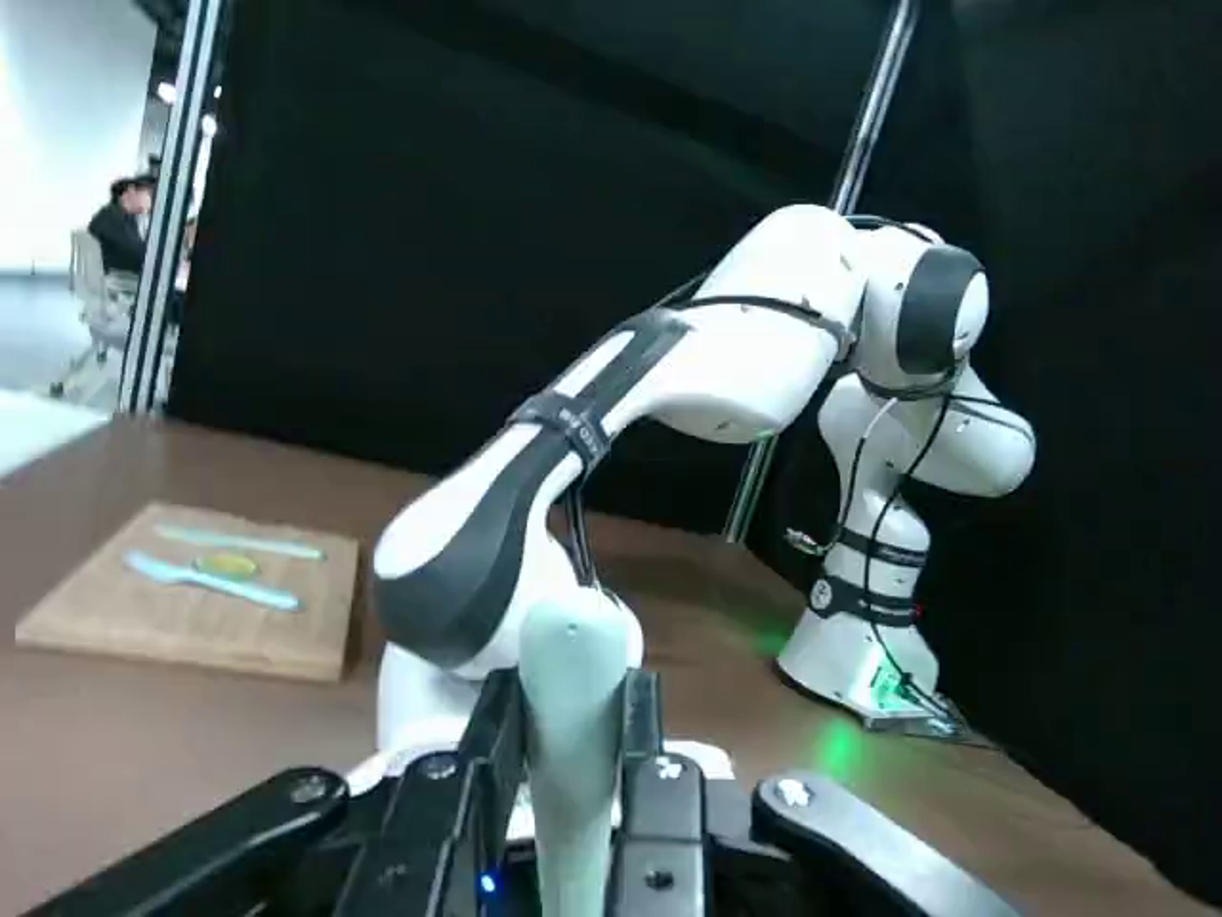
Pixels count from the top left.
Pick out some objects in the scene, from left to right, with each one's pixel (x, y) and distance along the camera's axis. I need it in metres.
wooden cutting board: [104, 606]; 0.616 m
light blue knife: [161, 572]; 0.697 m
light blue knife: [195, 537]; 0.789 m

